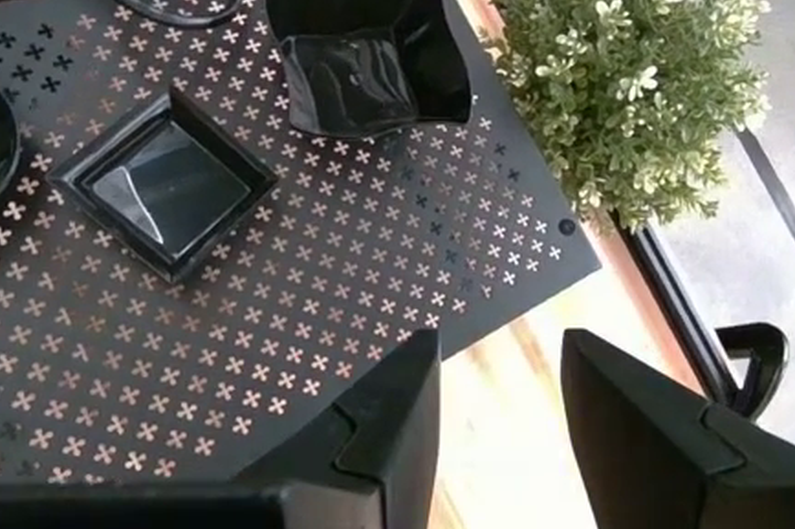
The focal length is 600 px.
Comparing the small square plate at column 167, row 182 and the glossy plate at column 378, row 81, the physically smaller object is the small square plate.
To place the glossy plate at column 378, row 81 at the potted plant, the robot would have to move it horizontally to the right in the image.
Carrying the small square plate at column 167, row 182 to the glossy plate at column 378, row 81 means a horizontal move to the right in the frame.
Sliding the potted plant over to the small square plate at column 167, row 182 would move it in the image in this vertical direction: down.
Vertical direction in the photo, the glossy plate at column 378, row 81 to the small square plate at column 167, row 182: down.
